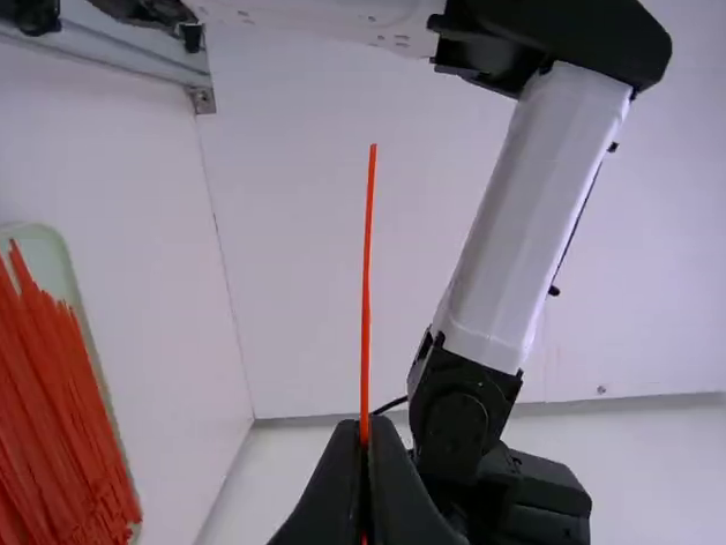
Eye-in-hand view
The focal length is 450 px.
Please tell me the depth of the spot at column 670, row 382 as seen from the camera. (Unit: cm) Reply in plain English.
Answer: It's 87.1 cm away.
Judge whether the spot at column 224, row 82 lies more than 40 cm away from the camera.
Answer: yes
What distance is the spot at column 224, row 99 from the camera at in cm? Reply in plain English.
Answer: Maybe 77.2 cm.
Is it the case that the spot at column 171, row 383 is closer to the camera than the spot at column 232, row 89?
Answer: yes
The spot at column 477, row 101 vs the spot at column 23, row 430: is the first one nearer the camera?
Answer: no
